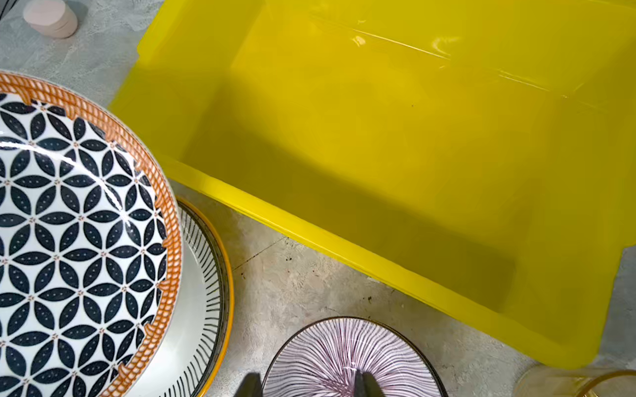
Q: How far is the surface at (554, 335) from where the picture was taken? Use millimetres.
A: 197 mm.
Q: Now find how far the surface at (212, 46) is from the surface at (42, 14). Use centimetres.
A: 23.9 cm.
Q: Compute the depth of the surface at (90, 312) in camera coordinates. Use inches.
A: 8.1 in.
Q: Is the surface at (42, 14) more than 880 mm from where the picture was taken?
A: No.
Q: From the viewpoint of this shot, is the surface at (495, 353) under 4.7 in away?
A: No.
